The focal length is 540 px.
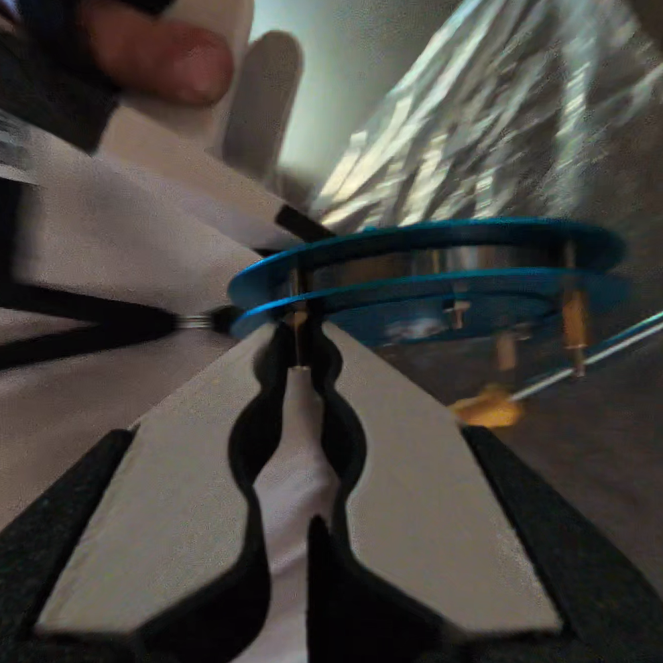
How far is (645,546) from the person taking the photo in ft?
0.559

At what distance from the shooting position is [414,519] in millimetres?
76

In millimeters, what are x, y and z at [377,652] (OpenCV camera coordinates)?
(6, 44, 71)

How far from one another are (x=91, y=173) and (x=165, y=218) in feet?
0.159

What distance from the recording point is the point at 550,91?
0.219m

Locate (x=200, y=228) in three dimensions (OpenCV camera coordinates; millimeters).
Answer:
(-86, -64, 347)

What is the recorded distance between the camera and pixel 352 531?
0.241 feet

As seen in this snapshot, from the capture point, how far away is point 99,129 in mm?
143

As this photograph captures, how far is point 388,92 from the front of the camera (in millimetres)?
297

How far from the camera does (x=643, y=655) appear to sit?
60 mm

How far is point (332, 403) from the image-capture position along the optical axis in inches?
3.99

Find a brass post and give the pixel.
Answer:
(299, 320)

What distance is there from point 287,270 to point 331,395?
0.160ft

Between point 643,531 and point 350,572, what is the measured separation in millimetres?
145
